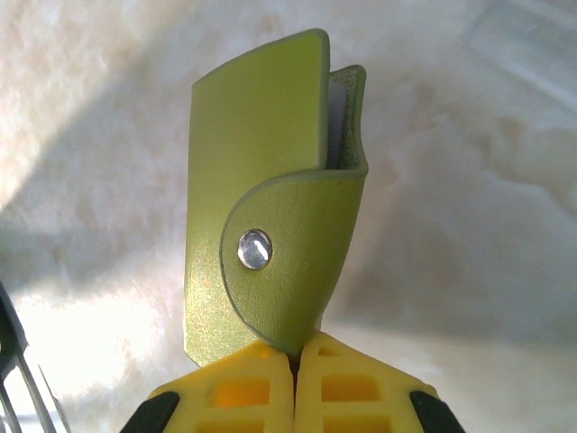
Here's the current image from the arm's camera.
From where the picture was taken, the metal snap at <252, 250> is about 8.3 centimetres away.
From where the picture was taken, the card holder at <270, 207> is about 8.1 centimetres away.
From where the picture was taken, the surface at <440, 21> is about 15.1 centimetres away.
From where the picture was taken, the surface at <414, 308> is about 14.1 centimetres away.
From where the picture was taken, the surface at <283, 126> is about 8.5 centimetres away.
